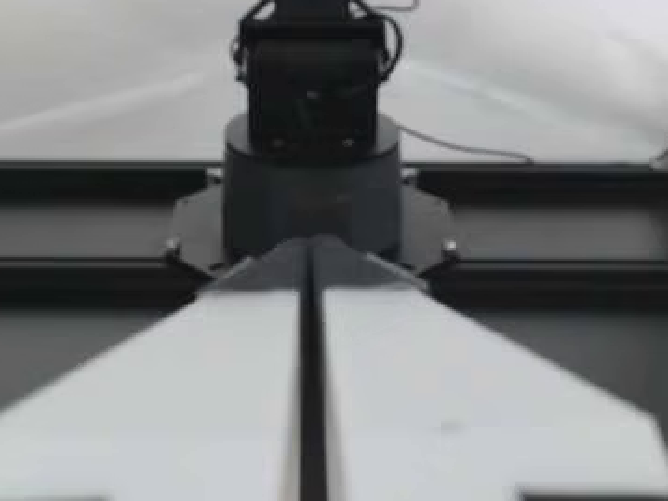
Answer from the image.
The surface at (127, 108) sits 952 mm from the camera.
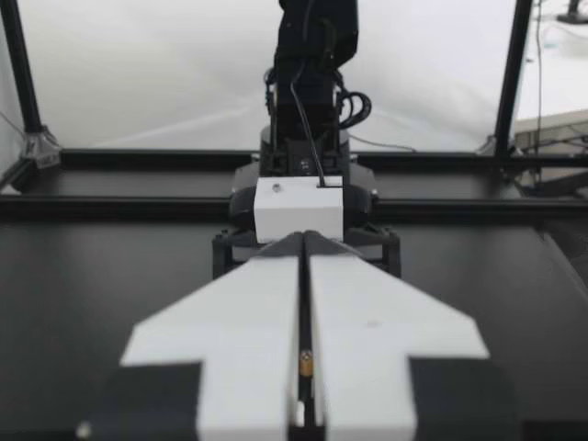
The surface at (204, 16) sits 857 mm from the camera.
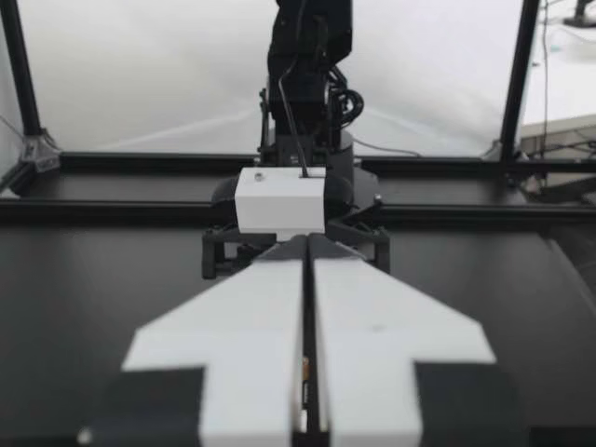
The surface at (557, 362) sits 540 mm from the camera.
